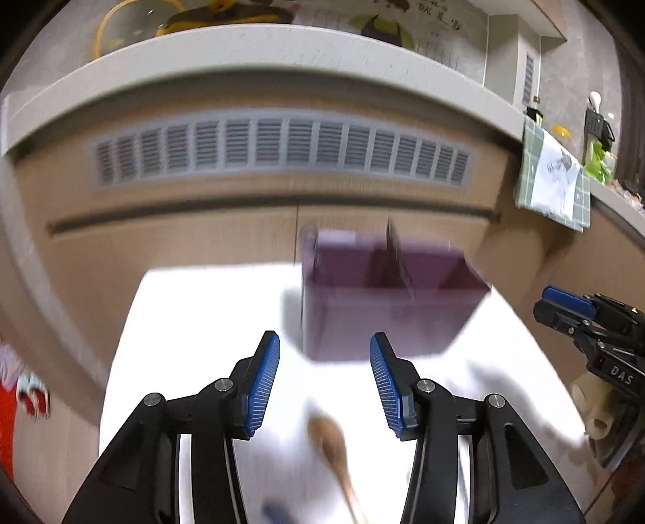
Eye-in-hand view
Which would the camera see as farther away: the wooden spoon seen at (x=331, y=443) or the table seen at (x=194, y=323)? The table
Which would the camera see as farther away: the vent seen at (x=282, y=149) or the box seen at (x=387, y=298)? The vent
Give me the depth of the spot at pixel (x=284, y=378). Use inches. 9.0 in
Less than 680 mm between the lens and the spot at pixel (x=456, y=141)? Yep
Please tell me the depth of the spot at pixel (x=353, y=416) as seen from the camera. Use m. 0.204 m
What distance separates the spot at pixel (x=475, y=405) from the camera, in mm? 66 mm
